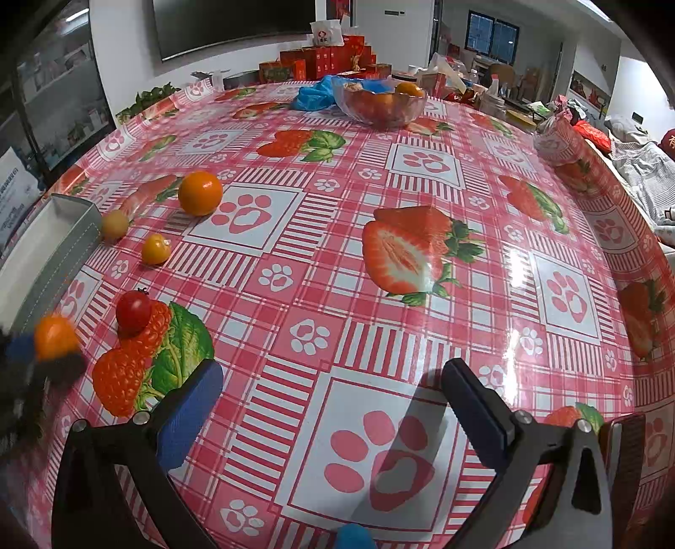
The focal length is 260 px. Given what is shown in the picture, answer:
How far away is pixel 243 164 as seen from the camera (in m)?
0.218

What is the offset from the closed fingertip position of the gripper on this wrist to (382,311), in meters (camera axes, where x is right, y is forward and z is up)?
(0.025, 0.001, 0.025)

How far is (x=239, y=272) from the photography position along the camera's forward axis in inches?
5.72

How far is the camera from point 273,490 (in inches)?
3.24

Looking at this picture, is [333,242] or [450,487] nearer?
[450,487]

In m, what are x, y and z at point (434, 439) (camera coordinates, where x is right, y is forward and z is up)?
(0.045, 0.093, -0.066)

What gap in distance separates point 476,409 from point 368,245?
11.1 cm

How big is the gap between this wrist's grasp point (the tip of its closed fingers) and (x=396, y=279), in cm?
5.6

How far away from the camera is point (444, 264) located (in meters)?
0.147

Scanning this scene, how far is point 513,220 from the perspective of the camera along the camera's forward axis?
177 mm

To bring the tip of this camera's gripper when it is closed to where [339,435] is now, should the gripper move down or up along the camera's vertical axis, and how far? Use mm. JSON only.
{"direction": "down", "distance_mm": 25}

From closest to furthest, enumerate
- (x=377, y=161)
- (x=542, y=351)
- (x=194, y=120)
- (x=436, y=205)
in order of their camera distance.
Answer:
1. (x=542, y=351)
2. (x=436, y=205)
3. (x=377, y=161)
4. (x=194, y=120)

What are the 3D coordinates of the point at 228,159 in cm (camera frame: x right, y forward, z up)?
(-10.4, 22.5, 13.0)

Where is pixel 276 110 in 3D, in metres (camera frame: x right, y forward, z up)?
(-0.082, 0.318, 0.268)

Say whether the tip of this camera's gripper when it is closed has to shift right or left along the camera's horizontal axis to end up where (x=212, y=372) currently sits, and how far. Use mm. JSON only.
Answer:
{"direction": "left", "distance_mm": 51}

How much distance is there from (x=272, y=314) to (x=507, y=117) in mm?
899

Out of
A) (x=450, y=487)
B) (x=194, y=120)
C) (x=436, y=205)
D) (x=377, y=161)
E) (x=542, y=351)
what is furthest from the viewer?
(x=194, y=120)

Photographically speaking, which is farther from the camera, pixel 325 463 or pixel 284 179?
pixel 284 179

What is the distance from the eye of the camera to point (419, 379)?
0.109m

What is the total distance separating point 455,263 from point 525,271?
0.060 m

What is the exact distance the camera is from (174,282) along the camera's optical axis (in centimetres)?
14.2

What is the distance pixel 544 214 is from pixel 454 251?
0.147 meters

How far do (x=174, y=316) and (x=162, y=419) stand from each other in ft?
0.264

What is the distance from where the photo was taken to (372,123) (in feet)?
0.888

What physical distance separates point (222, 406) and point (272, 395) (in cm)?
2.4

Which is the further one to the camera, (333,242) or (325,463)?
(333,242)

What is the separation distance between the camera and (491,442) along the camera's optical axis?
60mm
